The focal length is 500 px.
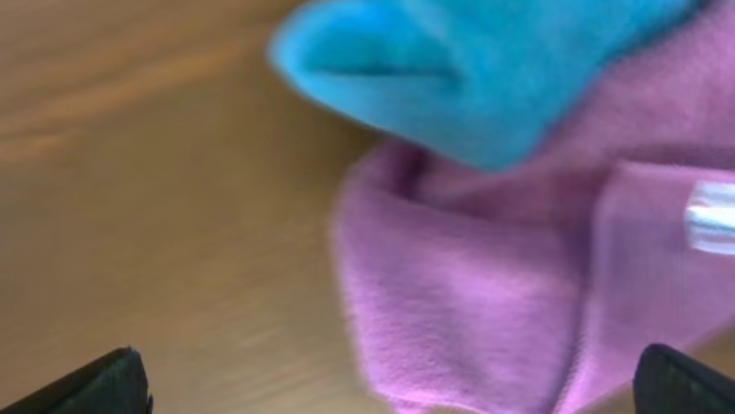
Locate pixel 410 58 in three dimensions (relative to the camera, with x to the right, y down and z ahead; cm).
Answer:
(1.8, -6.2, 20.7)

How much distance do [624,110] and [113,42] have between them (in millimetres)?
257

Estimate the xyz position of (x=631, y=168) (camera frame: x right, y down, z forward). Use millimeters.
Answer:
(109, -16, 204)

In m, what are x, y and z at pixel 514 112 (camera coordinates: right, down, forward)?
(0.056, -0.036, 0.190)

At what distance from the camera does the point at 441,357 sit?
0.633 ft

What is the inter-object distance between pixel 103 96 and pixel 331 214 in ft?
0.460

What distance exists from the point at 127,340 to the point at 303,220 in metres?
0.100

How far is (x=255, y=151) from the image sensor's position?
0.249m

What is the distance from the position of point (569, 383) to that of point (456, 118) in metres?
0.113

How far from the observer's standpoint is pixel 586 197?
21.5cm

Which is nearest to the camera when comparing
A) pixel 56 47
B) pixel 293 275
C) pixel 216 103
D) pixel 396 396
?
pixel 396 396

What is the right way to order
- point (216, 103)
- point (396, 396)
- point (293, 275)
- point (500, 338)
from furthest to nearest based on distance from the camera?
point (216, 103)
point (293, 275)
point (500, 338)
point (396, 396)

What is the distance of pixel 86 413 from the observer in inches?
3.17

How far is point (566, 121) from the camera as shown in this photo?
204mm

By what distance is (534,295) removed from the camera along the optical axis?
21.1cm

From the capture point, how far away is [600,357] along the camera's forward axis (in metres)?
0.193

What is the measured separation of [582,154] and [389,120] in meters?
0.084

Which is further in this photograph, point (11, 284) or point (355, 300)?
point (11, 284)

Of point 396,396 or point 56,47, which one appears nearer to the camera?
point 396,396

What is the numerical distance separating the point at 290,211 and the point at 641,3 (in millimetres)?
179

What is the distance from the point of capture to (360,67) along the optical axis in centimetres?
21.7

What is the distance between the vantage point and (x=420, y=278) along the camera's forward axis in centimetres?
20.4
